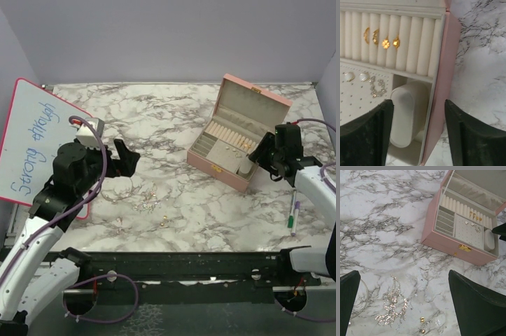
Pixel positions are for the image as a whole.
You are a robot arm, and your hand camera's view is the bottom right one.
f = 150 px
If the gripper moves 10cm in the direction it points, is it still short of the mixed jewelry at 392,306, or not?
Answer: no
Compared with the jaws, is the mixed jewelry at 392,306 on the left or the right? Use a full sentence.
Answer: Relative to my fingers, the mixed jewelry at 392,306 is on my left.
